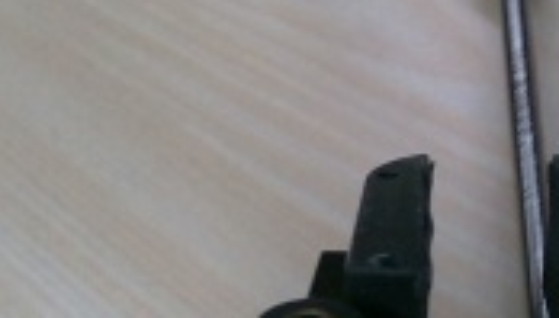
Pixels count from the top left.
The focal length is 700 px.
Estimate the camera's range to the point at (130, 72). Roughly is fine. 7 in
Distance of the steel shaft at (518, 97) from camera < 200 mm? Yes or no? Yes
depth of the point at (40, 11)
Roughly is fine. 8 in
